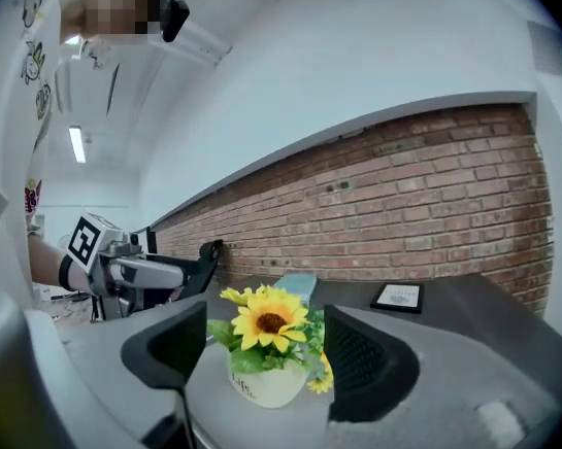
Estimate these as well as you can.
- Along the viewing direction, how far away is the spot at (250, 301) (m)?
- 0.186 metres
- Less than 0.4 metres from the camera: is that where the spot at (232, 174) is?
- No
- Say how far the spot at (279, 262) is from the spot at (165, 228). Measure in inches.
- 81.5 inches
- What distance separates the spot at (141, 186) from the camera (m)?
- 2.631 metres
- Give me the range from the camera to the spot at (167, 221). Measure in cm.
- 193.6 centimetres
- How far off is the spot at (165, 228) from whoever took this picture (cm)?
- 200.1 centimetres
